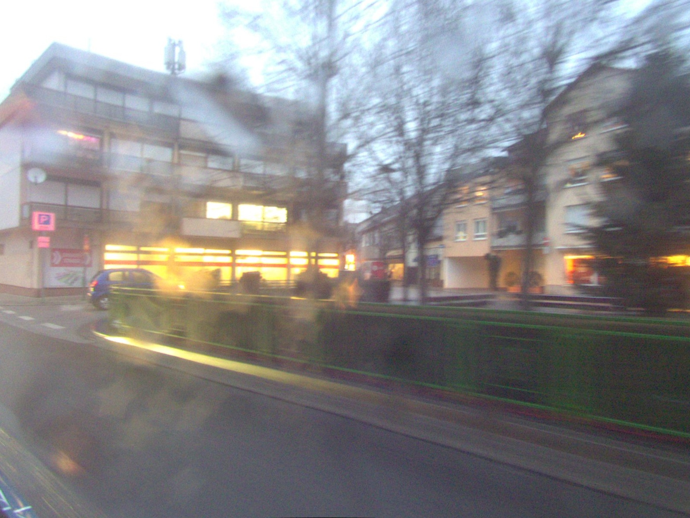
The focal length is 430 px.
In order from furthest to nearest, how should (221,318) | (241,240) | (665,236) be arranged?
1. (241,240)
2. (665,236)
3. (221,318)

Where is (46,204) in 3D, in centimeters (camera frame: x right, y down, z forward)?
(-1601, -285, 2243)

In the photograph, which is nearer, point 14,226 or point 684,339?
point 684,339

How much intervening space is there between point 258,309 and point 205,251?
2299cm

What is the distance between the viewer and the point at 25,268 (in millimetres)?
23592

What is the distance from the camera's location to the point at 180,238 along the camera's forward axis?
27.2 meters

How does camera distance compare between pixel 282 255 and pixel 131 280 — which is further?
pixel 282 255

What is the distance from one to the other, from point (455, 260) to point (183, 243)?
21821 mm

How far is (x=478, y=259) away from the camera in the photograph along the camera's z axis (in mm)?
37205

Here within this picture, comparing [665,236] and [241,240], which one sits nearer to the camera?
[665,236]

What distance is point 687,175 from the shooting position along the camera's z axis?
10.1m

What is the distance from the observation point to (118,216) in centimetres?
2495

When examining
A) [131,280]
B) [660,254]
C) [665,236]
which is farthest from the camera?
[131,280]

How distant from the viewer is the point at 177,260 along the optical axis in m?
22.6

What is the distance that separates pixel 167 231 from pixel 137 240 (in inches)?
93.1

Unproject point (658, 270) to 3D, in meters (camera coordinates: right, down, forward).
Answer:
(6.97, 0.25, 9.86)

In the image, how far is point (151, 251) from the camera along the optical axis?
26146 mm

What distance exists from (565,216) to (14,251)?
33.5 m

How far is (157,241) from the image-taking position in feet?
86.4

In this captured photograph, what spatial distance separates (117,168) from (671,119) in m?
26.7

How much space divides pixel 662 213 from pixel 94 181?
84.8 ft

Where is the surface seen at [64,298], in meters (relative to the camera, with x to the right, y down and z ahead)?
(-15.24, 2.11, 22.73)

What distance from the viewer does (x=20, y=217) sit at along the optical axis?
21.6 m
